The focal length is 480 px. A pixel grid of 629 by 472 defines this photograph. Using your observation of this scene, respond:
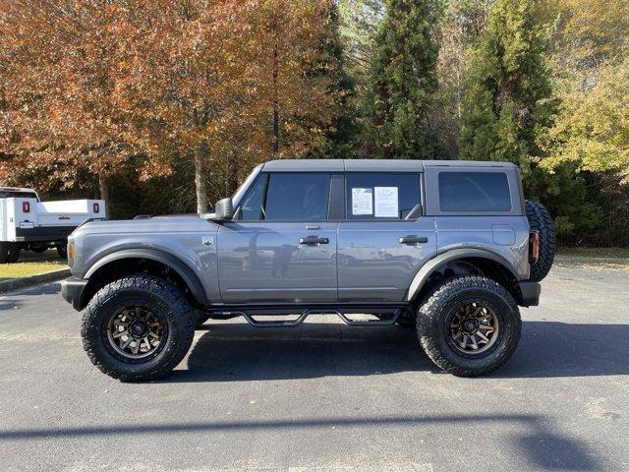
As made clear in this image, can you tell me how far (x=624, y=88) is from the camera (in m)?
12.4

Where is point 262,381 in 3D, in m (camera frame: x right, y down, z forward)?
(-0.48, 1.34, 4.48)

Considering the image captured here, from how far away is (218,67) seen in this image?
35.7ft

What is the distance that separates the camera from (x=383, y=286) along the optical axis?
4.62 meters

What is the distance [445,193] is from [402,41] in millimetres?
14524

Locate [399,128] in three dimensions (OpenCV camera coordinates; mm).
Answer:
(3023, -3827, 17203)

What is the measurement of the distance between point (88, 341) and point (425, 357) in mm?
3369

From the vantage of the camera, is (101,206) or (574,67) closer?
(101,206)

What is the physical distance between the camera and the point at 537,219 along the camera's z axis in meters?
5.00

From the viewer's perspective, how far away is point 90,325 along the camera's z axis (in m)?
4.39

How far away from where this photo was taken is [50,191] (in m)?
19.3

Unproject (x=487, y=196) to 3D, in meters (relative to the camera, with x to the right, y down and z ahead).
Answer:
(1.72, -0.39, 4.79)

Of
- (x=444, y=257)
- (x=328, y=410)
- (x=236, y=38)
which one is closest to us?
(x=328, y=410)

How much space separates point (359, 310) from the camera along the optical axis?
474cm

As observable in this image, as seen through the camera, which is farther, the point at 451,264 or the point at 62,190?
the point at 62,190

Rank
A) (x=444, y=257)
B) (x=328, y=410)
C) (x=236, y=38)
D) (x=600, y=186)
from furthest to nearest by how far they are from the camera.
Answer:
(x=600, y=186) → (x=236, y=38) → (x=444, y=257) → (x=328, y=410)

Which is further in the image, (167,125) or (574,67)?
(574,67)

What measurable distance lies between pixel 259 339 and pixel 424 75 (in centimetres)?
1445

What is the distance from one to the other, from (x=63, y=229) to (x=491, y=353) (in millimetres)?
10888

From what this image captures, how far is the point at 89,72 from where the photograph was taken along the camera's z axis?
11906 millimetres

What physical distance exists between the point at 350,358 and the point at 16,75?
47.5ft

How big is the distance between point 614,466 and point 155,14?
11869 mm

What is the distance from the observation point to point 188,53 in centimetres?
1041
